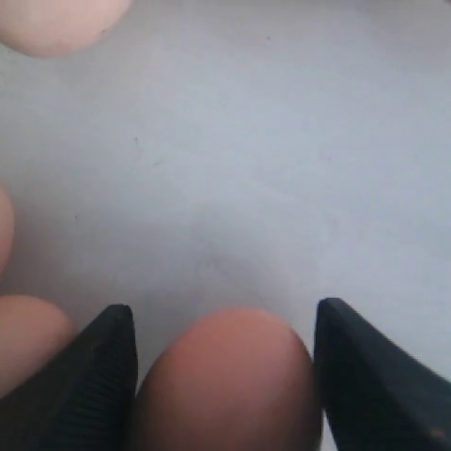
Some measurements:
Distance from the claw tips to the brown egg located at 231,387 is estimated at 26mm.
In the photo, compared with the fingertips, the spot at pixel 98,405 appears lower.
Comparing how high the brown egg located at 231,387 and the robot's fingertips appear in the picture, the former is lower.
